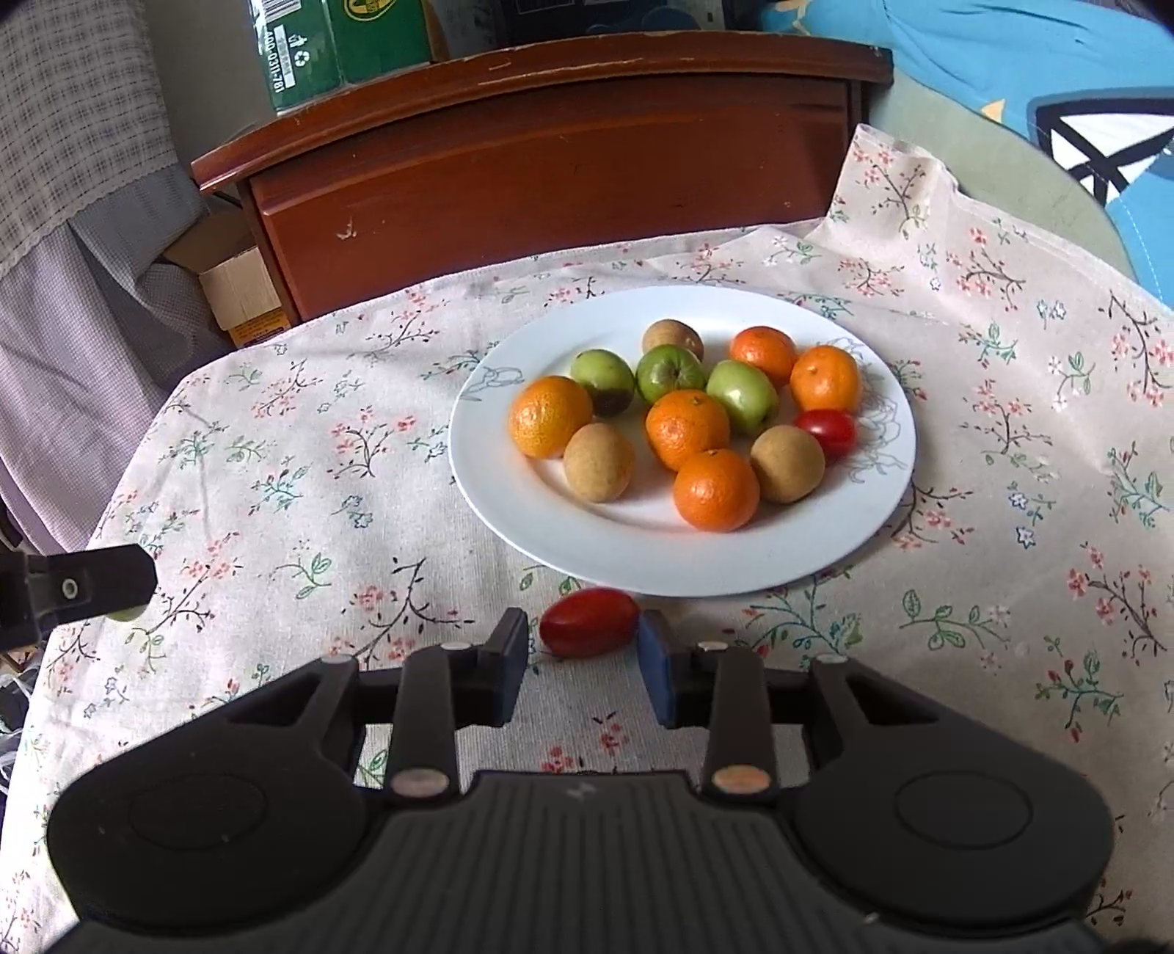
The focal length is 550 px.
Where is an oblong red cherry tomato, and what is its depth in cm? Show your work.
Pixel: (589, 622)
Edge pixels: (580, 591), (599, 656)
Size in pixels = sqrt((599 - 580)^2 + (656 - 591)^2) = 68 px
Real size: about 2.1 cm
Depth = focal length * real size / size in pixels = 550 * 2.1 / 68 = 17.0 cm
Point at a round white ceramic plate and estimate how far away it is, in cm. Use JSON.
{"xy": [624, 558], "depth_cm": 17.8}
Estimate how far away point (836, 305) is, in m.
0.279
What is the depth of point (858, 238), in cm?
33.4
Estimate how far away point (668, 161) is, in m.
0.317
